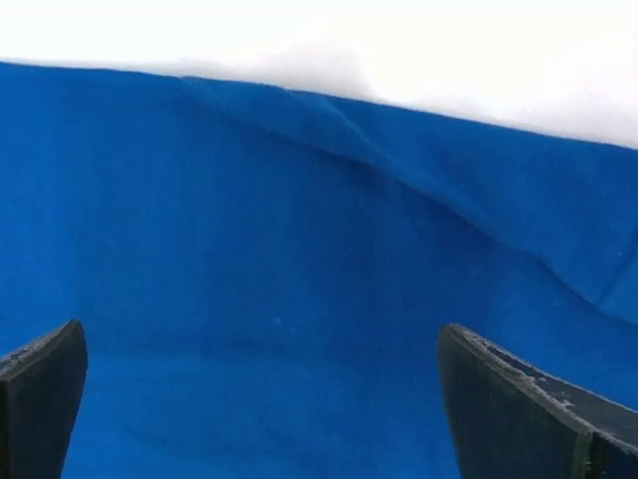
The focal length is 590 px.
Is the surface at x=85, y=406 less than 500mm from the camera?
a: Yes b: No
a
How far off is the surface at x=39, y=458 from whoever took this picture?
a: 173mm b: 48mm c: 73mm d: 113mm
d
Find the depth of the surface at x=591, y=19.
a: 394mm b: 188mm
b
What's the camera's distance to the surface at x=103, y=209?
a: 99mm b: 217mm
b
Looking at this photo, what's the depth of the surface at x=428, y=429?
a: 103mm b: 193mm
b
